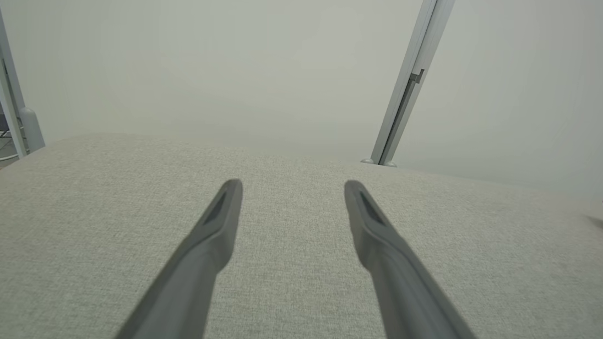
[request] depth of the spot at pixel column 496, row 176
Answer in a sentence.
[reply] The spot at pixel column 496, row 176 sits 81.7 cm from the camera.
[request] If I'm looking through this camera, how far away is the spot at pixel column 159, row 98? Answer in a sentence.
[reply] The depth of the spot at pixel column 159, row 98 is 71.4 cm.
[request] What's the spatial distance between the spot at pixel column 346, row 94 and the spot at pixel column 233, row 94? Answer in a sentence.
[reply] The segment joining the spot at pixel column 346, row 94 and the spot at pixel column 233, row 94 has a length of 29.5 cm.
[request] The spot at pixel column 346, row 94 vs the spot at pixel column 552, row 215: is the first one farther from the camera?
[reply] Yep
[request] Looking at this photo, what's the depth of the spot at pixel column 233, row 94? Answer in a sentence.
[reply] The depth of the spot at pixel column 233, row 94 is 70.6 cm.
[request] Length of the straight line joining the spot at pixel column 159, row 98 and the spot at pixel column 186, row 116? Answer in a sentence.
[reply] Measured in 3D, the distance from the spot at pixel column 159, row 98 to the spot at pixel column 186, row 116 is 8.2 cm.
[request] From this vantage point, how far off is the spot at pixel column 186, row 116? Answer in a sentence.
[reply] As far as I can tell, the spot at pixel column 186, row 116 is 73.9 cm from the camera.
